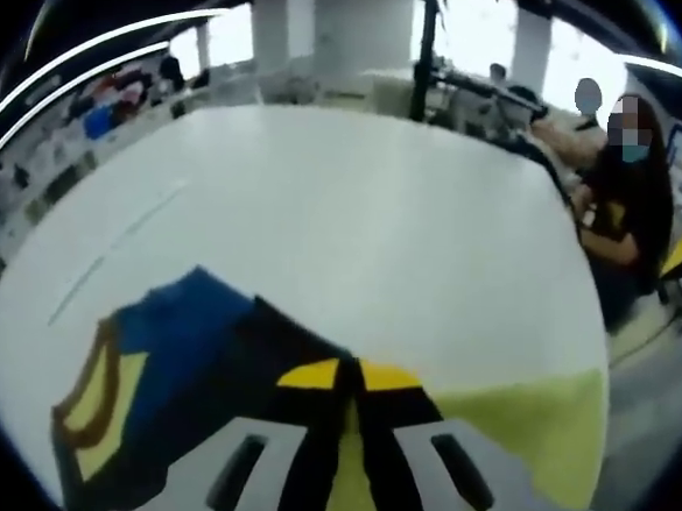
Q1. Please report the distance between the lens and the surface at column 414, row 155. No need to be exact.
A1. 361 millimeters

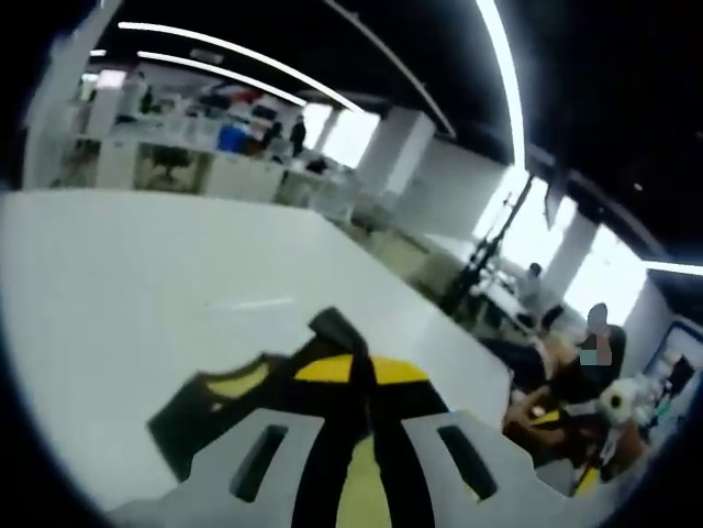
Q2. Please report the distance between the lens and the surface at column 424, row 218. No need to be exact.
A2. 5025 millimeters

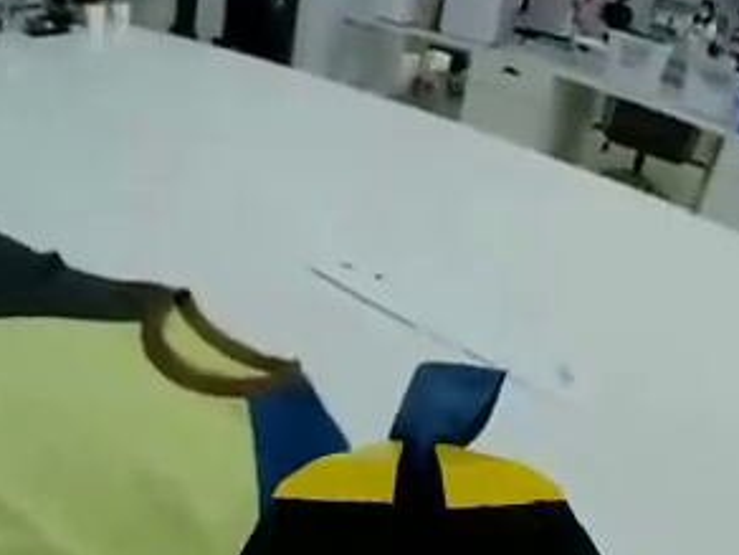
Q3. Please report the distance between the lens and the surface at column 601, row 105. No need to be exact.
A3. 2821 millimeters

